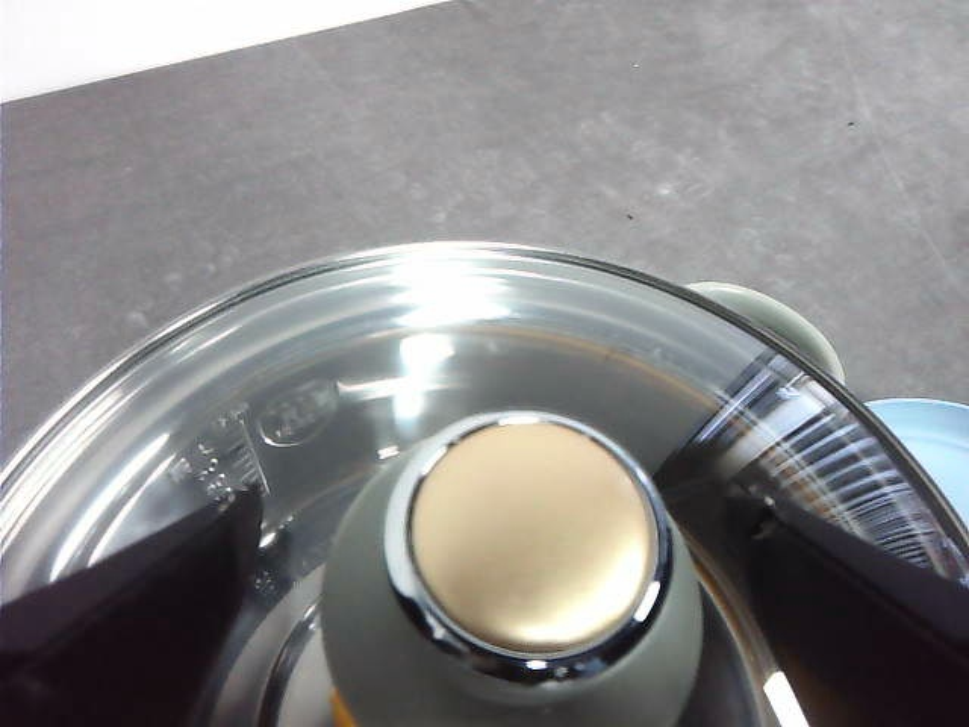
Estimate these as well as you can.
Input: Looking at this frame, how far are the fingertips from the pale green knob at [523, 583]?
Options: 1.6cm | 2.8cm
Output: 2.8cm
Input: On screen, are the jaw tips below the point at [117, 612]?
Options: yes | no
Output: no
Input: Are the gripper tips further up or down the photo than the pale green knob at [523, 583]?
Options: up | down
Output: up
